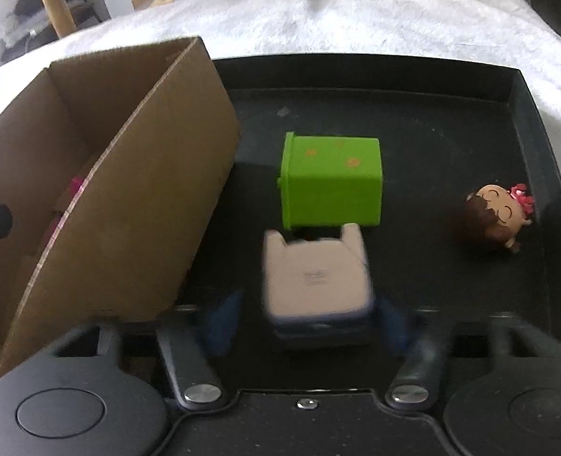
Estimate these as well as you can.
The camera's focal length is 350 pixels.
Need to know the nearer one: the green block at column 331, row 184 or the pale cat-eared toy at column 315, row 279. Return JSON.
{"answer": "pale cat-eared toy"}
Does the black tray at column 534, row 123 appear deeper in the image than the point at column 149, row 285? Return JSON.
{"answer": true}
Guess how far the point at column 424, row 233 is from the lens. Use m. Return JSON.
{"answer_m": 0.167}
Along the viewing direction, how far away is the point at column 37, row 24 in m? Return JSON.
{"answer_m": 1.028}
